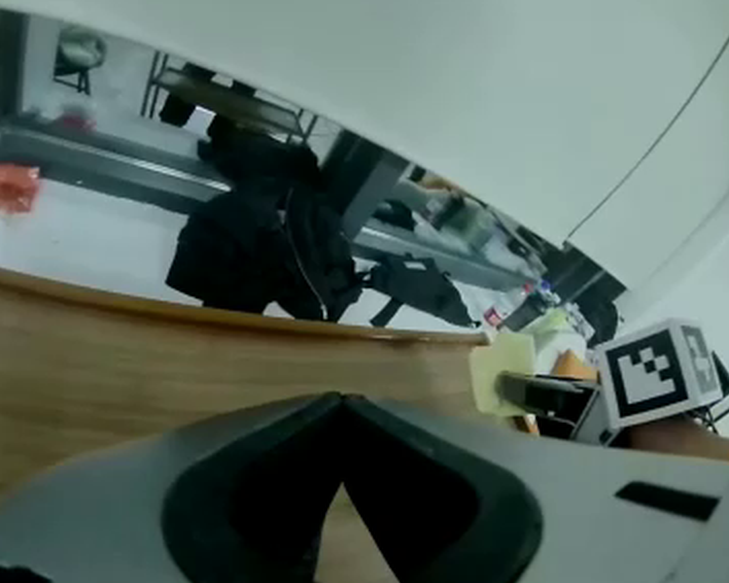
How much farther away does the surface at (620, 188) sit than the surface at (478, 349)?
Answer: 59.6 centimeters.
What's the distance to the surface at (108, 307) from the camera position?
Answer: 18.4 centimeters.
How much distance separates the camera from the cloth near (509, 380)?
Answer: 31.6 centimeters.
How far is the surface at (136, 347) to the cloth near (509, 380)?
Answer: 34.2 centimeters.
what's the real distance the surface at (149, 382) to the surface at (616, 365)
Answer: 33.8 centimeters.
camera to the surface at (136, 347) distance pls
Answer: 19.2 centimeters.
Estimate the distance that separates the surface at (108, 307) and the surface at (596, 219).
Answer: 139.6 centimeters.
